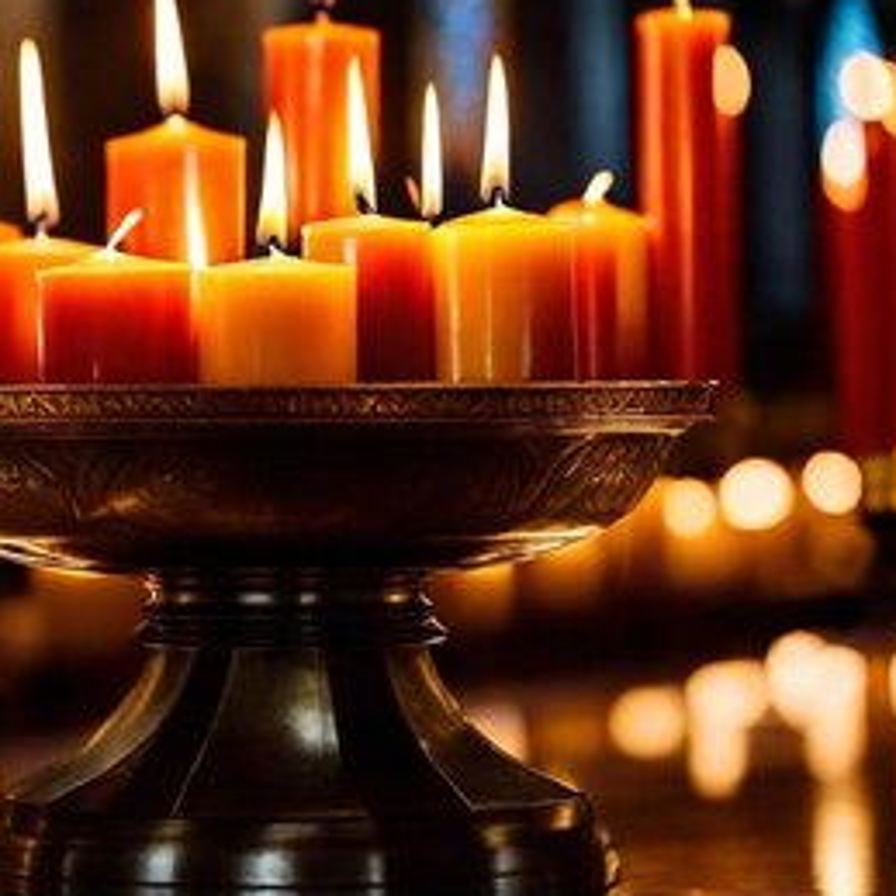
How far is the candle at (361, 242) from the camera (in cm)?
238.9
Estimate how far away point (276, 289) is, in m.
2.236
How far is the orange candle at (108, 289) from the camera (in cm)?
226.6
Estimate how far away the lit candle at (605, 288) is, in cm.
248.2
